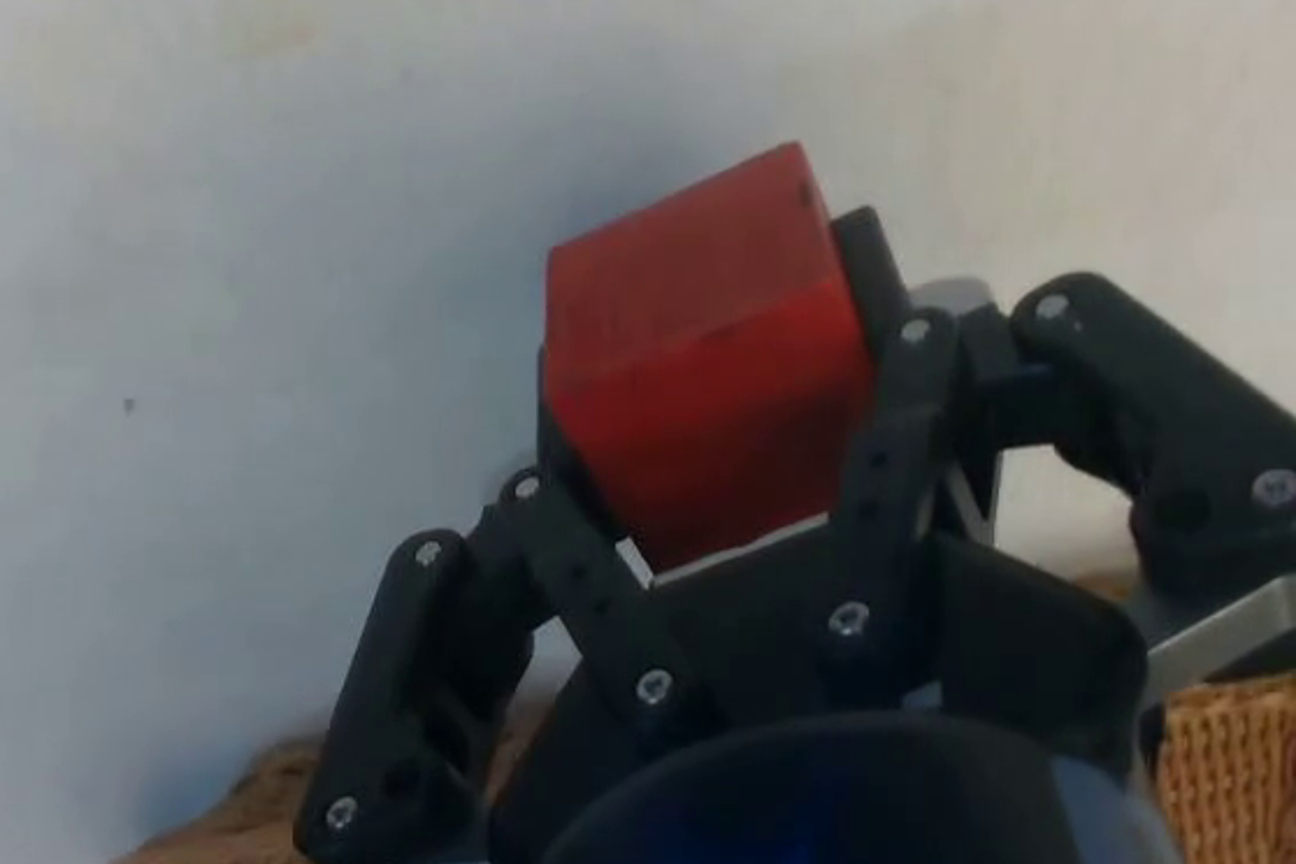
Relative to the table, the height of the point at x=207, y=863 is 6.4 cm.
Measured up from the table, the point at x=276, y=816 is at 5.0 cm.
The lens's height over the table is 29.2 cm.
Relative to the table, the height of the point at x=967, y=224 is 0.0 cm.
